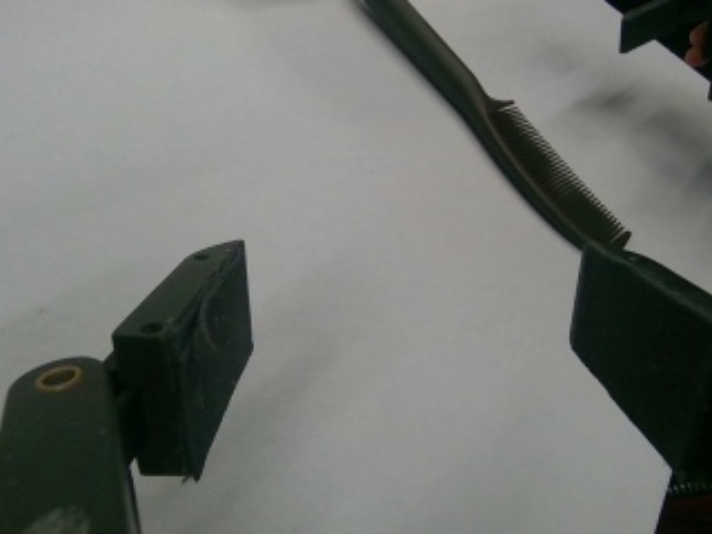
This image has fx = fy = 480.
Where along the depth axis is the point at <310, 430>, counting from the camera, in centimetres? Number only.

14.4

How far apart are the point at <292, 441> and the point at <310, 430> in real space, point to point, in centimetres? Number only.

0.6

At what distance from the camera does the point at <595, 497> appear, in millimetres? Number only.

170

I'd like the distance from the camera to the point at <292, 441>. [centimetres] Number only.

14.1

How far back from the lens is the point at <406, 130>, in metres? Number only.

0.245

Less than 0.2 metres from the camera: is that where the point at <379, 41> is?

No

